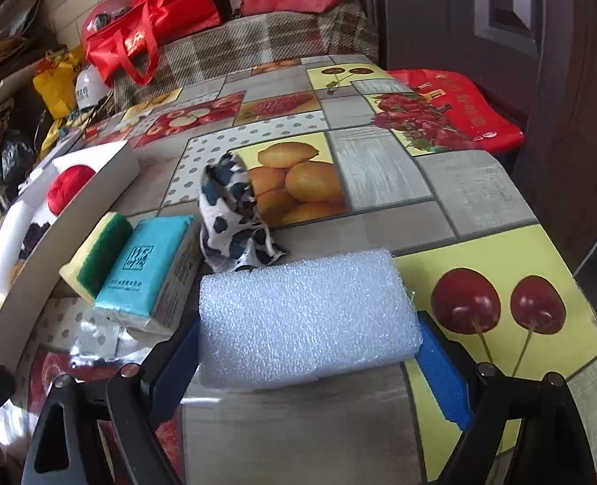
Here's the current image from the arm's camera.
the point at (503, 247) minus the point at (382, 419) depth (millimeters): 40
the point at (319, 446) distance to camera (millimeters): 89
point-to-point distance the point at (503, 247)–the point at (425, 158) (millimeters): 96
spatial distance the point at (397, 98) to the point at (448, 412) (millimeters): 321
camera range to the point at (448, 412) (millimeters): 64
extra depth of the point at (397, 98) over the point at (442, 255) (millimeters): 141
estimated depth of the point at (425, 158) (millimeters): 193
